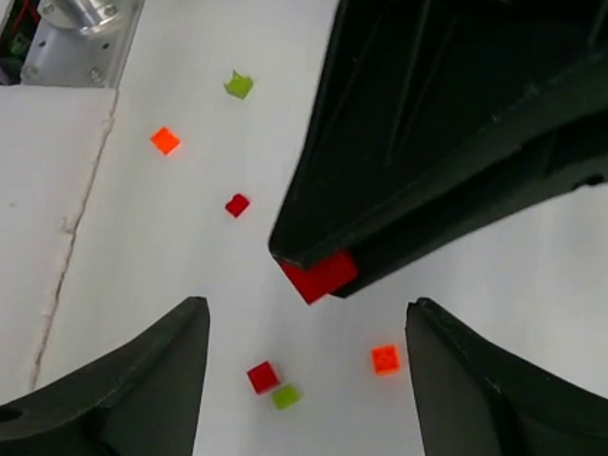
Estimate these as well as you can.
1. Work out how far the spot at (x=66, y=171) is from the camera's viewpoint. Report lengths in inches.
~17.4 in
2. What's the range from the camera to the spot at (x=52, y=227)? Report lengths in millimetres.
~426 mm
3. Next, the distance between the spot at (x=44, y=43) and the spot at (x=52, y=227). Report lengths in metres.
~0.175 m
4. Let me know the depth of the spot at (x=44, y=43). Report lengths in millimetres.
~490 mm
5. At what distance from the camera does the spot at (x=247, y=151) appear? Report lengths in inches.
~17.0 in
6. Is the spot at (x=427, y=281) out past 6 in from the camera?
yes
